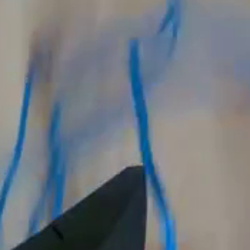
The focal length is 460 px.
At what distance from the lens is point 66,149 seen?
234 millimetres

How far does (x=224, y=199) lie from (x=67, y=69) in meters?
0.107

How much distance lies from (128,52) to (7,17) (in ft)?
0.214

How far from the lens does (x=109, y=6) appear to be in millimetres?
263

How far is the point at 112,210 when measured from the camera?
0.079 metres

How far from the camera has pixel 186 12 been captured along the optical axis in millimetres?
270

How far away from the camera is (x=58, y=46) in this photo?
0.821 feet

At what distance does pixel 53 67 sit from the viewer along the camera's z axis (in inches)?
9.69

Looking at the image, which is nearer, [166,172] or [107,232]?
[107,232]

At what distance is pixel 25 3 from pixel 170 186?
0.125 m

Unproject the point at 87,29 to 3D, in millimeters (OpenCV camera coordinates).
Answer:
(-19, -53, 256)

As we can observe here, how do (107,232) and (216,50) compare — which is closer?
(107,232)

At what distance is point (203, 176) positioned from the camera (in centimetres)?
24.1

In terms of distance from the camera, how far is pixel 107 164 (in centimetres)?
23.5

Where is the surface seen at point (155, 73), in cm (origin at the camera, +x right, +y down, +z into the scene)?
(1.7, -2.9, 25.5)

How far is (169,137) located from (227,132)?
0.034 metres
